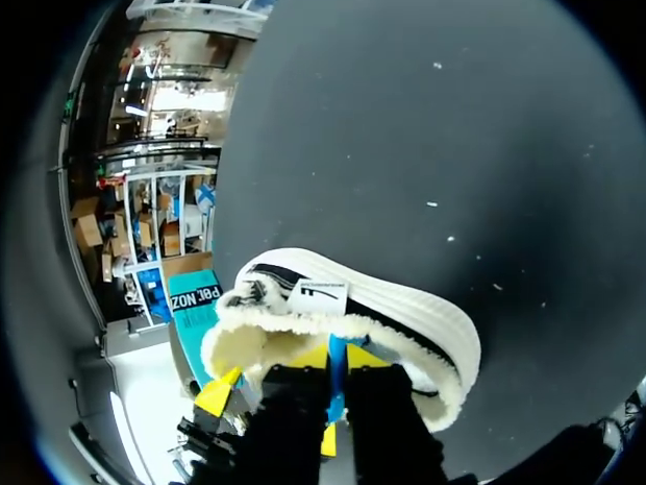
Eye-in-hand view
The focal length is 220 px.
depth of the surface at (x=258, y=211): 29.1 cm
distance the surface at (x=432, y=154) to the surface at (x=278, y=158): 18.0 cm
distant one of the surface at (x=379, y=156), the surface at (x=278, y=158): The surface at (x=278, y=158)
